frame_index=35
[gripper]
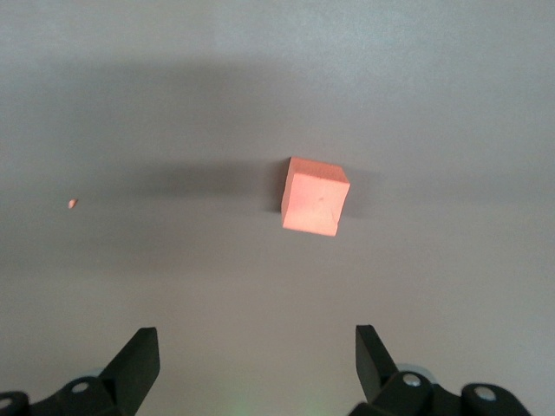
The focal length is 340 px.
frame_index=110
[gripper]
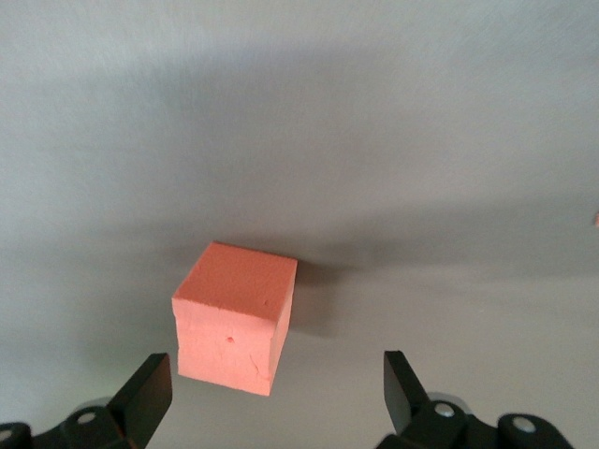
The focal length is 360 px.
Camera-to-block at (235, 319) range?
18.2 centimetres from the camera.

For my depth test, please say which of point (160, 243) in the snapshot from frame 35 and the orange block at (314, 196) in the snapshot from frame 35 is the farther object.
The farther one is point (160, 243) in the snapshot from frame 35.

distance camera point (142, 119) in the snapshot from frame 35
Roughly 37.3 centimetres.

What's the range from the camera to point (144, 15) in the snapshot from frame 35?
Close to 33.1 centimetres.

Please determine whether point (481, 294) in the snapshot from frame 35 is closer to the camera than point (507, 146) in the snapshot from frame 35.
no

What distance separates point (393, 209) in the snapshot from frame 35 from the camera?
I'd estimate 41.7 centimetres.

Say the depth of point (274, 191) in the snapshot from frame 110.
Approximately 21.4 centimetres.

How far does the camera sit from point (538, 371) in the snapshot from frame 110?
The camera is 24.4 centimetres from point (538, 371) in the snapshot from frame 110.

